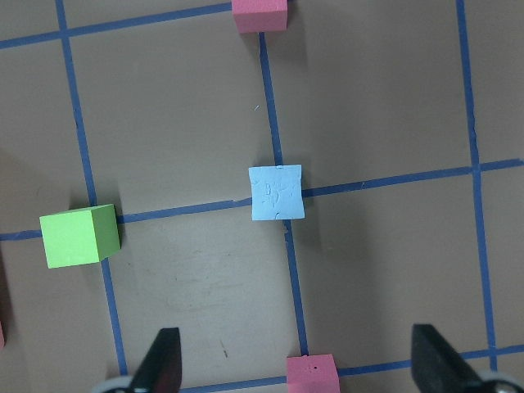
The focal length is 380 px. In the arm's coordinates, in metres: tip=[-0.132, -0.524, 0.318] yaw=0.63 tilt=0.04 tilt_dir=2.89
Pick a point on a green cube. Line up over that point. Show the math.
Green cube: at (80, 236)
Where the gripper would land: (281, 224)
Error right in the picture ≈ -0.233 m
Error up in the picture ≈ -0.004 m
Picture right, in the arm's axes = (cos(yaw), sin(yaw)) = (cos(0.63), sin(0.63)) = (0.808, 0.589)
Picture up, in the arm's axes = (-sin(yaw), cos(yaw)) = (-0.589, 0.808)
Move = error right × picture right + error up × picture up = -0.233 × (0.808, 0.589) + (-0.004) × (-0.589, 0.808) = (-0.186, -0.140) m
New position = tip + move = (-0.132, -0.524) + (-0.186, -0.140) = (-0.318, -0.664) m
Distance to move = √((-0.186)² + (-0.140)²) = 0.233 m
Lined up to begin with (within 0.02 m)? 0.233 ≥ 0.02, so no
